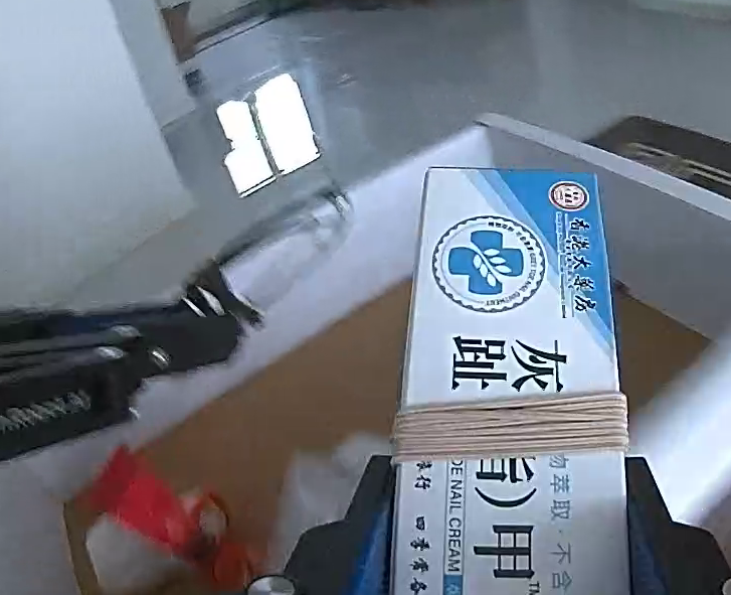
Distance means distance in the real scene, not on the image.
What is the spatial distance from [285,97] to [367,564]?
316.6cm

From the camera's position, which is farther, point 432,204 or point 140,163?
point 140,163

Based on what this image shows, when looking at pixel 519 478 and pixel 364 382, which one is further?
pixel 364 382

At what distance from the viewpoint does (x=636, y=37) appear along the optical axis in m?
2.477

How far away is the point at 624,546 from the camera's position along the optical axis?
0.291 ft

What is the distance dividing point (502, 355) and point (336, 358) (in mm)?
336

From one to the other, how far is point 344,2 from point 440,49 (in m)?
1.804

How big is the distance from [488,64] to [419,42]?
2.273ft

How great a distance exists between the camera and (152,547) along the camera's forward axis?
0.318 m

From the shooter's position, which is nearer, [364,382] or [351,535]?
[351,535]

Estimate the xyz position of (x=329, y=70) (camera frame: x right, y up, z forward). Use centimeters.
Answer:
(-23.4, 121.7, 322.2)

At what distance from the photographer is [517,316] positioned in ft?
0.378

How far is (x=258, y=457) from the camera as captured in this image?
392mm

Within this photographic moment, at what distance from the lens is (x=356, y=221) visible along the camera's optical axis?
446 mm

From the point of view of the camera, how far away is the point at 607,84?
215.7cm

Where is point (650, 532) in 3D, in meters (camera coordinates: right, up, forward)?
(0.042, -0.036, 0.082)

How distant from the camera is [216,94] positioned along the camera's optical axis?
11.459 ft
